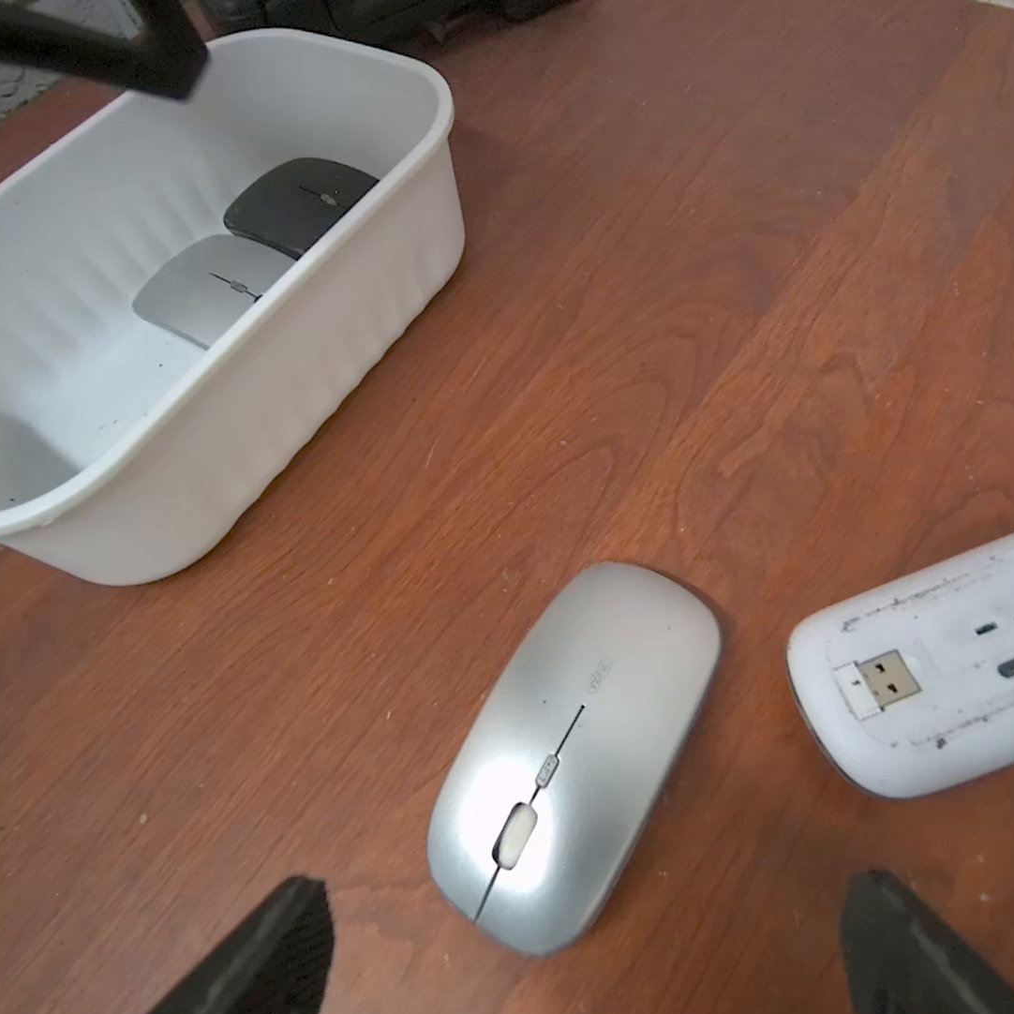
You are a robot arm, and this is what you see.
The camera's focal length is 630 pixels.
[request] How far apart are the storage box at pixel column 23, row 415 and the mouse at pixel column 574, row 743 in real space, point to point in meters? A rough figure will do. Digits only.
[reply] 0.29
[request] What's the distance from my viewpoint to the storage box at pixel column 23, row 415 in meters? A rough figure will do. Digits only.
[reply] 0.28
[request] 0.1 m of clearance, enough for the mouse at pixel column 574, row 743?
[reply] yep
